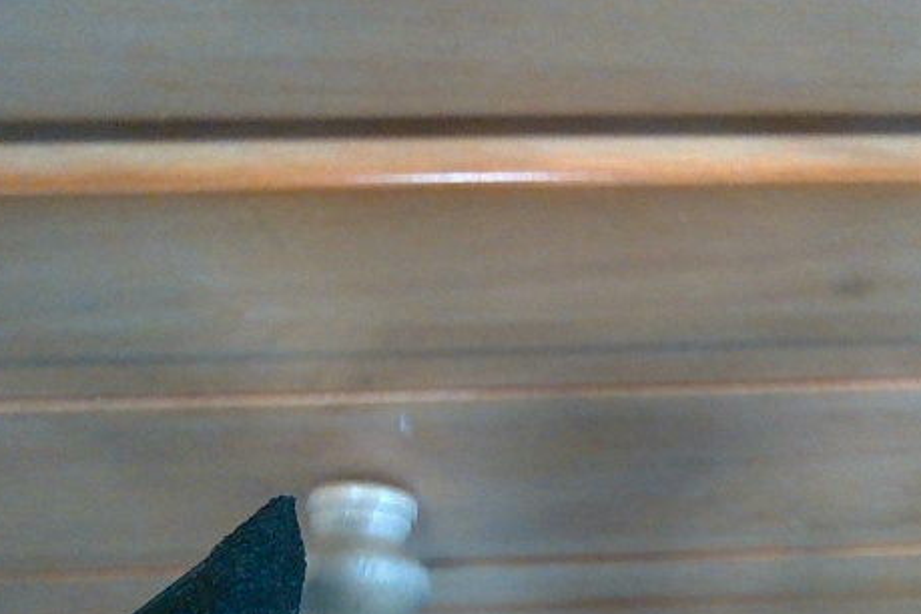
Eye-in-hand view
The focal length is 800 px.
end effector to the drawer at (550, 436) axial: 2.0 centimeters
